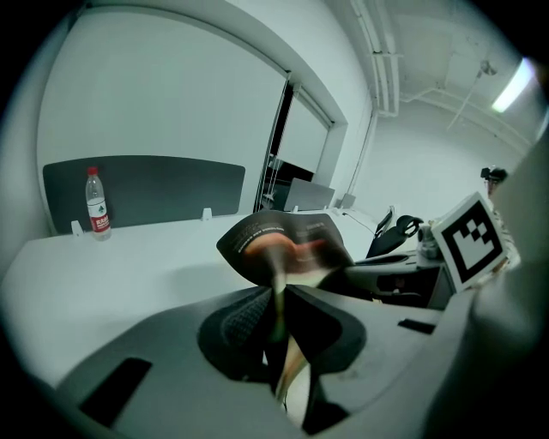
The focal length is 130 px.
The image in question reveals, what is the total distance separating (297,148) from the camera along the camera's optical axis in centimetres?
105.5

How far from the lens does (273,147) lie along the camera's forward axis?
34.80 inches

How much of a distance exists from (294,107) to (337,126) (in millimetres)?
659

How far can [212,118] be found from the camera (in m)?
0.489

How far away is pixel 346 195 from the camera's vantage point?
1.683 metres

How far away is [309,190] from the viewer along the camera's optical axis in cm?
97.3

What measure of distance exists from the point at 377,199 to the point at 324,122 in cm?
164.4

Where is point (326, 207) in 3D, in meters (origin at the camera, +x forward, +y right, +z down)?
(1.367, 0.565, -0.126)

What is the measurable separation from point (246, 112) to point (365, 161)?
2223 millimetres

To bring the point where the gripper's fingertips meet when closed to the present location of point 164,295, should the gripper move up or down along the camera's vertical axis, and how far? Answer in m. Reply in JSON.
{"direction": "down", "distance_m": 0.111}

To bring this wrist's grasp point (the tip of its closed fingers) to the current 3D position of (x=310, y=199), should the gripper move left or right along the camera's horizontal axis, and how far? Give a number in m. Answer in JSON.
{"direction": "right", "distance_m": 0.279}

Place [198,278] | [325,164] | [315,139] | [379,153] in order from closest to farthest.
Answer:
[198,278], [315,139], [325,164], [379,153]

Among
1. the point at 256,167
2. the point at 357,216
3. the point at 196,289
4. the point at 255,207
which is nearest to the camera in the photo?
the point at 196,289

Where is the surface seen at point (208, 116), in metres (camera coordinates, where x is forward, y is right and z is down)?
(0.469, -0.317, -0.487)

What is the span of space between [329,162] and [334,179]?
209mm

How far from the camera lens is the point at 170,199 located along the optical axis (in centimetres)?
39.1

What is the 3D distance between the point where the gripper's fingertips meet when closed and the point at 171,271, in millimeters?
320

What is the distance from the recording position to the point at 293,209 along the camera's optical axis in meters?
0.943

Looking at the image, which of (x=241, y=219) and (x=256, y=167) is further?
(x=256, y=167)

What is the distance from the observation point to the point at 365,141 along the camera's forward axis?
175.0 cm

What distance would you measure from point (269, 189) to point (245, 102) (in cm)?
63.7

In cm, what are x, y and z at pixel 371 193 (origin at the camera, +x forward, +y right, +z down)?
(196.9, 170.5, -46.5)

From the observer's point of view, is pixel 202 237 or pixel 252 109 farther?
pixel 252 109

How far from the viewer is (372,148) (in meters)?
1.818

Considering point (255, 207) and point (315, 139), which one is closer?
point (255, 207)

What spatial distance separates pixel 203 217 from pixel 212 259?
238 mm

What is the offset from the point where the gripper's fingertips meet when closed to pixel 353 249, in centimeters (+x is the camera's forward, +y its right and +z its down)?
(53.4, 42.9, 11.3)
